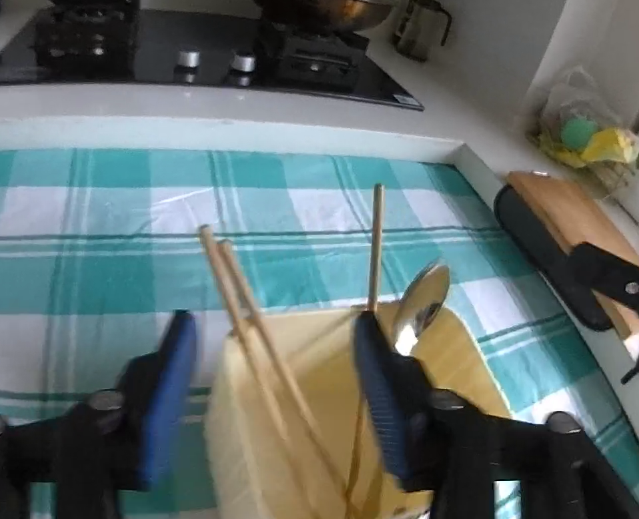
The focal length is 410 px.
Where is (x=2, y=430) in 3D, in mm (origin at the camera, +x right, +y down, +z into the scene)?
(-66, 40, 63)

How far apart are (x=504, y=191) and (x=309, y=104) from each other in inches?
12.90

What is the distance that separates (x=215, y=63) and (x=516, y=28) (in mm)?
660

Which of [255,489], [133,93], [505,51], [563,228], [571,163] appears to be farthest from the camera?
[505,51]

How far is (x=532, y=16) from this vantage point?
689 millimetres

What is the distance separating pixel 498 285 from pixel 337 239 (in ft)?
0.742

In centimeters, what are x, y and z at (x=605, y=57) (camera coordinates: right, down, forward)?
(67.5, -43.0, 69.1)

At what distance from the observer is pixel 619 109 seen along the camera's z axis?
69.4 cm

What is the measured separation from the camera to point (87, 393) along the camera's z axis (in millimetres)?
271

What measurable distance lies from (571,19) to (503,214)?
0.493 m

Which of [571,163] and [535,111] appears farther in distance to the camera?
[535,111]

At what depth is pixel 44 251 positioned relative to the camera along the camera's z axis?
1.112 ft

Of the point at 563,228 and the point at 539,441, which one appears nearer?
the point at 539,441

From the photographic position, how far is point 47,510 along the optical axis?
197mm

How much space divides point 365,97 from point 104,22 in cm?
47.1

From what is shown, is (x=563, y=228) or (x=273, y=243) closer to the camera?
(x=273, y=243)

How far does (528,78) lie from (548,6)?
0.559 ft

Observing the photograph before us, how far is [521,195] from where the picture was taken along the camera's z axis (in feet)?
1.865

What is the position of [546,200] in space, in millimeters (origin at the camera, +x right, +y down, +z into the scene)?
(350, -80, 558)

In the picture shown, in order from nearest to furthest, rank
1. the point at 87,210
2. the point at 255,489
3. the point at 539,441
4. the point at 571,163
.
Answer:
the point at 539,441 < the point at 255,489 < the point at 87,210 < the point at 571,163

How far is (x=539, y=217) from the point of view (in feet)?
1.770

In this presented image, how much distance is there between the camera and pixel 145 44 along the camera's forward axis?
0.598 metres

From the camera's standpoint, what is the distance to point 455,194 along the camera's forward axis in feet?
2.084
